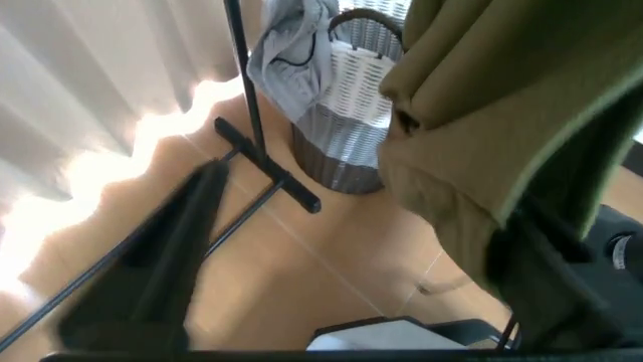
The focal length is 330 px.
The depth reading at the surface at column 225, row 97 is 96.0 cm.
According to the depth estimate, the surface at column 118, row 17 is 62.5 cm from the camera.
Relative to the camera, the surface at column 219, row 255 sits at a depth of 77.3 cm.
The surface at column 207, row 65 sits 88.5 cm from the camera.
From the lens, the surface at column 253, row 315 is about 72.5 cm away.
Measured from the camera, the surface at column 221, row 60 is 90.8 cm away.
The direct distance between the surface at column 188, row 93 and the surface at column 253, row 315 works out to 59.8 cm.
